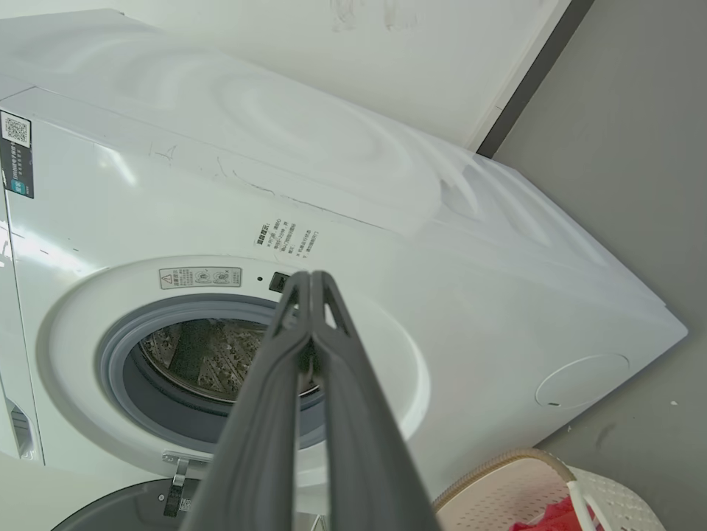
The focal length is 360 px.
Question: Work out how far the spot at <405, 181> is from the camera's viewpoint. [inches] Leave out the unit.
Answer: 17.9

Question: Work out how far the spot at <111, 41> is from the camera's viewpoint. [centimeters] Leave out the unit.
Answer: 41.9

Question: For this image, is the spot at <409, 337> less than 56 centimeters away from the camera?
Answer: Yep

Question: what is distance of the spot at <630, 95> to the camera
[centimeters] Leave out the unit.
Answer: 64.3

